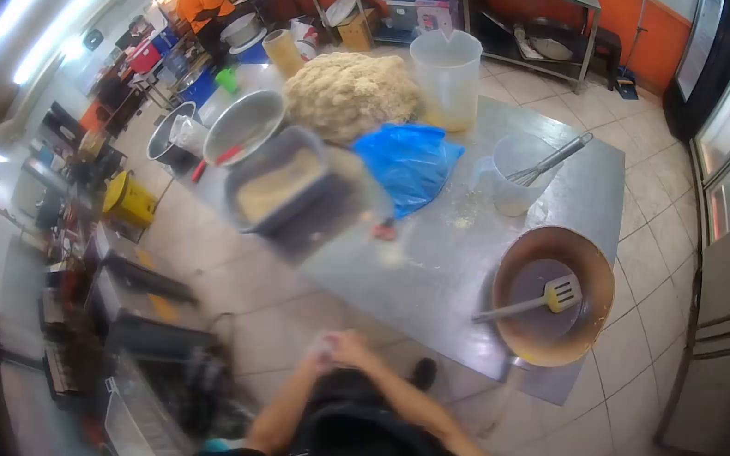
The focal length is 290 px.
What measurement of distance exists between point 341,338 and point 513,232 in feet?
1.64

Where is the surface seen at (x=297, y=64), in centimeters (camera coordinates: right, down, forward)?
(-23.7, -56.1, 84.4)

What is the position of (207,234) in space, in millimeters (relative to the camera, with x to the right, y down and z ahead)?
(-1203, 60, 1935)

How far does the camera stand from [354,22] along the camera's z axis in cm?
232.9

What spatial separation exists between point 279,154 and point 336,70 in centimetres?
33.3

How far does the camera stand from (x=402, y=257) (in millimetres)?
707

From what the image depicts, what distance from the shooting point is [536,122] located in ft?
2.53

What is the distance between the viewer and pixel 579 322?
1.660ft

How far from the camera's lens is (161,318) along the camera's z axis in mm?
1693

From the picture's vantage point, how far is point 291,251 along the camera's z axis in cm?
81.6

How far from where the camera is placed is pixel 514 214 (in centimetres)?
67.0

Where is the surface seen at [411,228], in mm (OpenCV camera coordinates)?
(119, 0, 725)

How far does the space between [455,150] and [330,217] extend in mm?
402

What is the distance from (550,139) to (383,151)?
1.736 ft

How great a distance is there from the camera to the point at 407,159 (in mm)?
671

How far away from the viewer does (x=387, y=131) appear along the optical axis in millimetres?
681
